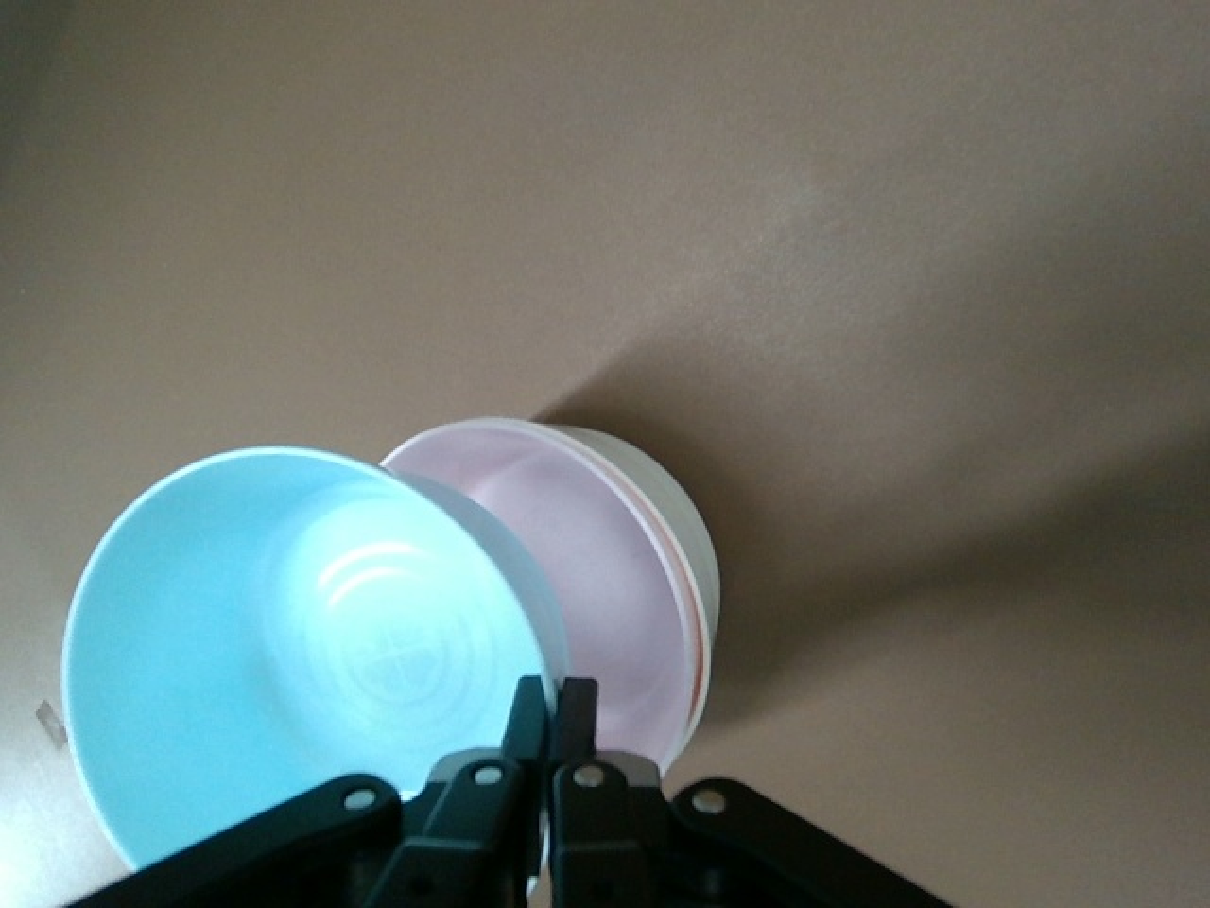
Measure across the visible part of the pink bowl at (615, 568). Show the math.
Real size ≈ 10.1 cm
Edge pixels: (487, 418), (706, 698)
Size in pixels = √((706 - 487)² + (698 - 418)²) = 355 px
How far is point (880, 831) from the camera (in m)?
0.227
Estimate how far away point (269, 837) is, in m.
0.102
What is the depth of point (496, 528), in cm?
16.0
